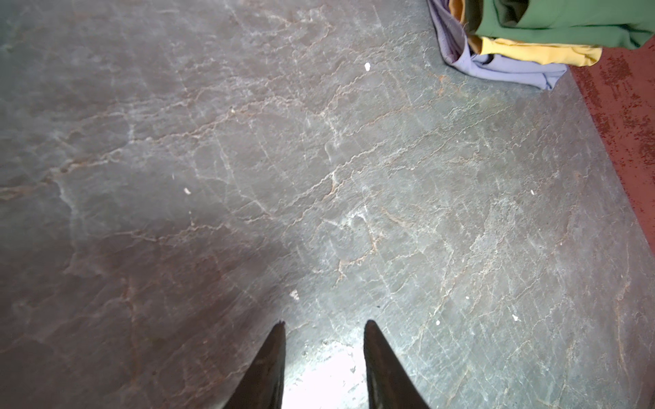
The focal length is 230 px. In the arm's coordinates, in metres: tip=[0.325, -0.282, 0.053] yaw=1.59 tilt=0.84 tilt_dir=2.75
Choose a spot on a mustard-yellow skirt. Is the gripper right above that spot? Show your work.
Mustard-yellow skirt: pixel (542, 53)
Going straight down, the gripper lands at: (295, 316)
Error right in the image ~ 0.272 m
Error up in the image ~ 0.249 m
Image right, in the arm's axes = (cos(yaw), sin(yaw)) = (cos(1.59), sin(1.59)) = (-0.019, 1.000)
Image up, in the arm's axes = (-sin(yaw), cos(yaw)) = (-1.000, -0.019)
Move = error right * image right + error up * image up = 0.272 * (-0.019, 1.000) + 0.249 * (-1.000, -0.019) = (-0.254, 0.267) m
New position = tip + move = (0.325, -0.282) + (-0.254, 0.267) = (0.071, -0.015) m
Distance to move = sqrt((-0.254)**2 + 0.267**2) = 0.369 m
Lined up (within 0.02 m)? 0.369 >= 0.02, so no
